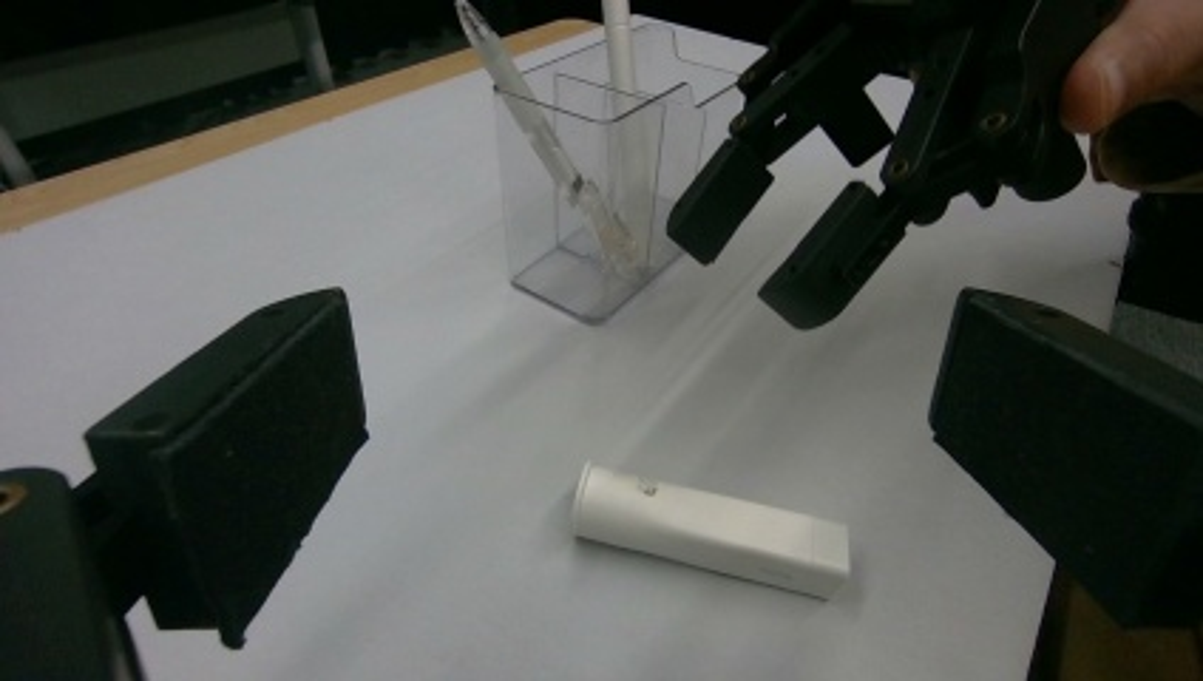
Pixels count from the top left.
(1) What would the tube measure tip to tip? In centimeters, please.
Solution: 8.9 centimetres
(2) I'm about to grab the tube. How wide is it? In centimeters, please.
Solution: 2.4 centimetres
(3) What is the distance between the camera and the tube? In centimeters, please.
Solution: 19.7 centimetres
